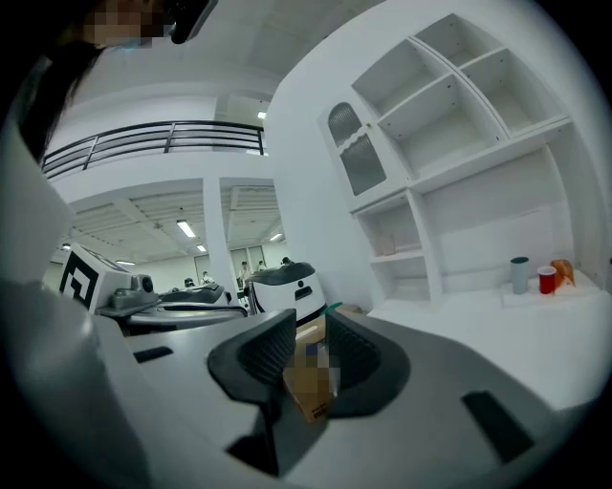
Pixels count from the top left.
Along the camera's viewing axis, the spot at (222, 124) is 197.3 centimetres out.
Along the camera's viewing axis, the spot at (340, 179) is 68.8 centimetres out.
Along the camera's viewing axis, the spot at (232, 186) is 200.2 centimetres out.
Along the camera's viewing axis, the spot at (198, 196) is 215.7 centimetres out.
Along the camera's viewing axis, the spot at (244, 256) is 468.4 centimetres out.
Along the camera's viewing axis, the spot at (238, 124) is 210.8 centimetres out.
